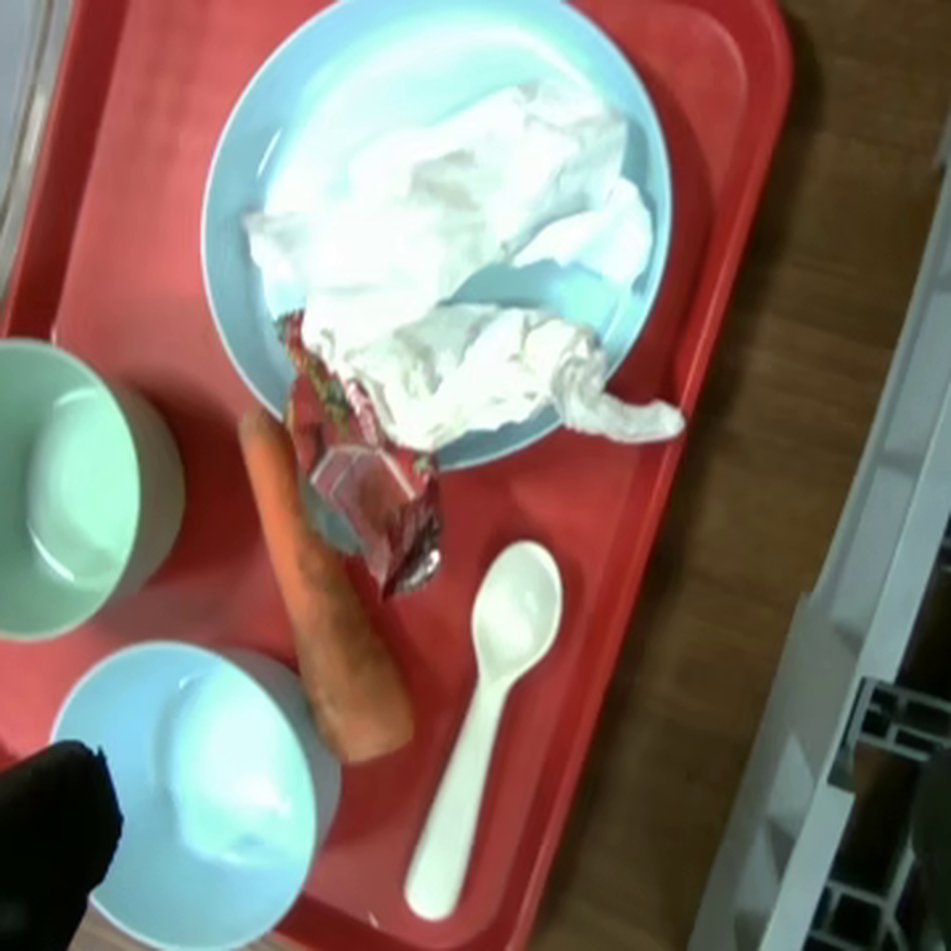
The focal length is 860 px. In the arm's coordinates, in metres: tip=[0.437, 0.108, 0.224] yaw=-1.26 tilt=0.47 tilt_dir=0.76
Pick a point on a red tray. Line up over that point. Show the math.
Red tray: pixel (162, 54)
Spot straight below the gripper: (645, 569)
Offset right in the picture: about -0.209 m
Offset up in the picture: about 0.215 m
Picture right, in the arm's axes = (cos(yaw), sin(yaw)) = (cos(-1.26), sin(-1.26)) = (0.306, -0.952)
Picture up, in the arm's axes = (-sin(yaw), cos(yaw)) = (0.952, 0.306)
Move = offset right * picture right + offset up * picture up = -0.209 * (0.306, -0.952) + 0.215 * (0.952, 0.306) = (0.141, 0.265) m
New position = tip + move = (0.437, 0.108) + (0.141, 0.265) = (0.578, 0.373) m
Distance to move = sqrt(0.141^2 + 0.265^2) = 0.300 m
Lined up already (within 0.02 m)? 0.300 >= 0.02, so no
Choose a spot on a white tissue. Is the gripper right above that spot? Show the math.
White tissue: pixel (497, 186)
Spot straight below the gripper: (645, 569)
Offset right in the picture: about -0.049 m
Offset up in the picture: about 0.132 m
Picture right, in the arm's axes = (cos(yaw), sin(yaw)) = (cos(-1.26), sin(-1.26)) = (0.306, -0.952)
Picture up, in the arm's axes = (-sin(yaw), cos(yaw)) = (0.952, 0.306)
Move = offset right * picture right + offset up * picture up = -0.049 * (0.306, -0.952) + 0.132 * (0.952, 0.306) = (0.111, 0.087) m
New position = tip + move = (0.437, 0.108) + (0.111, 0.087) = (0.548, 0.195) m
Distance to move = sqrt(0.111^2 + 0.087^2) = 0.141 m
Lined up (within 0.02 m)? 0.141 >= 0.02, so no
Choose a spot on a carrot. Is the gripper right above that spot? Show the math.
Carrot: pixel (355, 690)
Spot straight below the gripper: (645, 569)
Offset right in the picture: about -0.104 m
Offset up in the picture: about -0.045 m
Picture right, in the arm's axes = (cos(yaw), sin(yaw)) = (cos(-1.26), sin(-1.26)) = (0.306, -0.952)
Picture up, in the arm's axes = (-sin(yaw), cos(yaw)) = (0.952, 0.306)
Move = offset right * picture right + offset up * picture up = -0.104 * (0.306, -0.952) + (-0.045) * (0.952, 0.306) = (-0.075, 0.085) m
New position = tip + move = (0.437, 0.108) + (-0.075, 0.085) = (0.362, 0.193) m
Distance to move = sqrt((-0.075)^2 + 0.085^2) = 0.113 m
Lined up (within 0.02 m)? 0.113 >= 0.02, so no
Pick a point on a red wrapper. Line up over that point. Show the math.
Red wrapper: pixel (368, 476)
Spot straight below the gripper: (645, 569)
Offset right in the picture: about -0.099 m
Offset up in the picture: about 0.033 m
Picture right, in the arm's axes = (cos(yaw), sin(yaw)) = (cos(-1.26), sin(-1.26)) = (0.306, -0.952)
Picture up, in the arm's axes = (-sin(yaw), cos(yaw)) = (0.952, 0.306)
Move = offset right * picture right + offset up * picture up = -0.099 * (0.306, -0.952) + 0.033 * (0.952, 0.306) = (0.001, 0.104) m
New position = tip + move = (0.437, 0.108) + (0.001, 0.104) = (0.438, 0.212) m
Distance to move = sqrt(0.001^2 + 0.104^2) = 0.104 m
Lined up already (within 0.02 m)? 0.104 >= 0.02, so no
